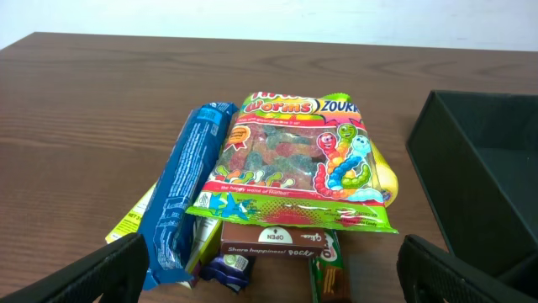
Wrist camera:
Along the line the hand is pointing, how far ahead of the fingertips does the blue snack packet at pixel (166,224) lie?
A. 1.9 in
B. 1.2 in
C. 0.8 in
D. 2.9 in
D
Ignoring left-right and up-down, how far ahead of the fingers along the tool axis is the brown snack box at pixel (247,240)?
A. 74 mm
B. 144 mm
A
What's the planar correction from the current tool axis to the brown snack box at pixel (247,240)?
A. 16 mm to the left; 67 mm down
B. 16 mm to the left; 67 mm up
A
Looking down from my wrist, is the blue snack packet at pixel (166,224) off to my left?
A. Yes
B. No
A
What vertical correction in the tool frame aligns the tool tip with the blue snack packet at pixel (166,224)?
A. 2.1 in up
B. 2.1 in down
B
